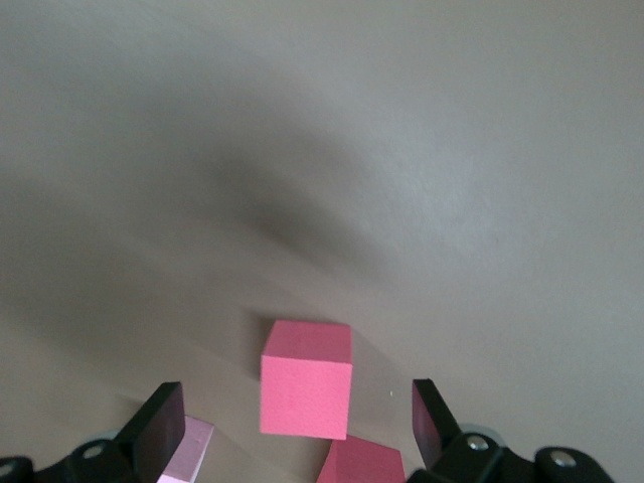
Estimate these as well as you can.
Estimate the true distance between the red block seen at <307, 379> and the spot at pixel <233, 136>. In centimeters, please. around 17.8 centimetres
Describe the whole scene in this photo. Some pink and reddish blocks rest on a plain, pale surface with soft shadows across it. The black jaws of a gripper reach in from the lower left and lower right. One block is in full view between them, while others are cut off by the bottom edge.
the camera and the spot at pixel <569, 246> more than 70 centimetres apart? nope
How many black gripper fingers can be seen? Two
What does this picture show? It shows a gripper's view of a few pink-toned blocks on a plain light surface.
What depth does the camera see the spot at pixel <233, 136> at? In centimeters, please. around 28.1 centimetres
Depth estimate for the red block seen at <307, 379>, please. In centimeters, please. around 25.9 centimetres
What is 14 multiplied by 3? 14 multiplied by 3 is 42.
